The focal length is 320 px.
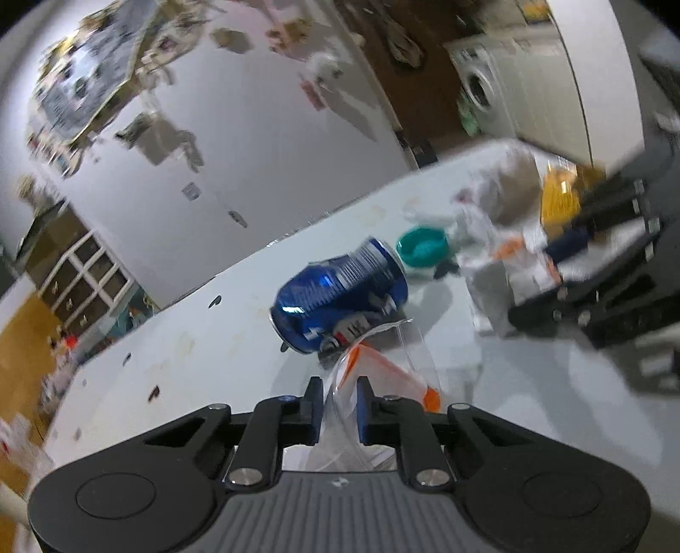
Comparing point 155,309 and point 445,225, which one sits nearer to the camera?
point 445,225

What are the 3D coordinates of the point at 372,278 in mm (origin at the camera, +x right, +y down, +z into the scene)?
(24, -23, 228)

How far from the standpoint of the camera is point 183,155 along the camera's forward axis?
2.787ft

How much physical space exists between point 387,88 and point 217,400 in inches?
116.95

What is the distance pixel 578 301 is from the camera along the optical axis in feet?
0.397

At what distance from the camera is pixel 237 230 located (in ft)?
3.416

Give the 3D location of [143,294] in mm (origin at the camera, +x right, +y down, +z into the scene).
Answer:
(-825, -69, 1154)

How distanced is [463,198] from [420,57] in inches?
115.74

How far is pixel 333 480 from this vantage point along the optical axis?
0.198ft

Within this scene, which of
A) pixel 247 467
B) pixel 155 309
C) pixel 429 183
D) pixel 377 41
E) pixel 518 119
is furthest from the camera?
pixel 377 41

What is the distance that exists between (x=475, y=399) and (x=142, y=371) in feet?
1.608

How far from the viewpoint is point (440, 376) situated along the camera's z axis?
0.657 ft

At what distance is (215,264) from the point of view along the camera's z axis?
1119 millimetres

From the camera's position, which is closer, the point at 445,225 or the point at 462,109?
the point at 445,225

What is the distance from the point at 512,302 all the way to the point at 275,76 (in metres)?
0.913

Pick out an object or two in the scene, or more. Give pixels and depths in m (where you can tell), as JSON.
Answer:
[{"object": "teal cap", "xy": [423, 249], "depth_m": 0.293}, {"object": "dented blue can", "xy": [340, 302], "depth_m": 0.231}, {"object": "clear zip bag", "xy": [374, 383]}]

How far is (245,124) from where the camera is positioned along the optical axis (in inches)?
31.95

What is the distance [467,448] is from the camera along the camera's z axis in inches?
2.94
